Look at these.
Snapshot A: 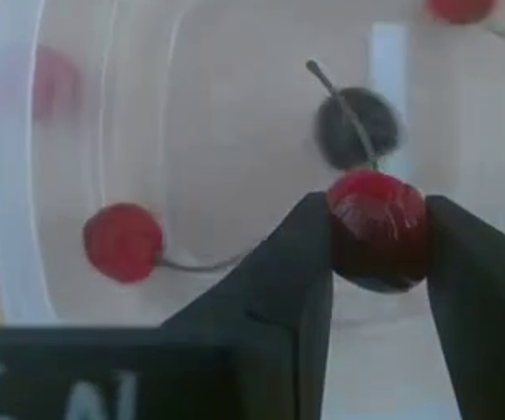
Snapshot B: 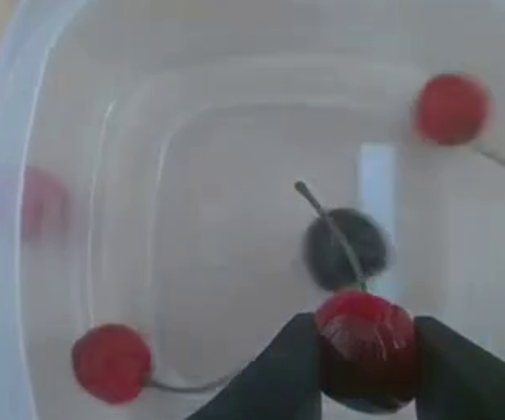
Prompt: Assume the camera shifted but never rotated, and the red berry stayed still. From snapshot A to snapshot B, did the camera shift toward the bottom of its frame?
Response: No

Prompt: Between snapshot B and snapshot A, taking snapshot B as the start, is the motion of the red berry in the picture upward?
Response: Yes

